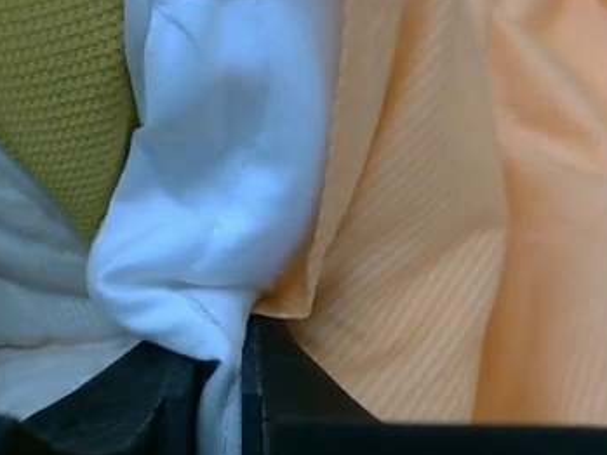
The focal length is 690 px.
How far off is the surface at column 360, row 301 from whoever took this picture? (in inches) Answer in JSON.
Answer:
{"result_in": 6.4}
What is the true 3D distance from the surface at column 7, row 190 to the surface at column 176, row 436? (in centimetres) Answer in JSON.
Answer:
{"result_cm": 7.2}
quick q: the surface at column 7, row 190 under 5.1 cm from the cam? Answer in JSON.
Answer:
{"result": false}
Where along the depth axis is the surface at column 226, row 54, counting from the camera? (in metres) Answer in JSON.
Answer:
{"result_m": 0.108}
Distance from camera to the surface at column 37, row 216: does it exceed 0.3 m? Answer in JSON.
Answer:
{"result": false}
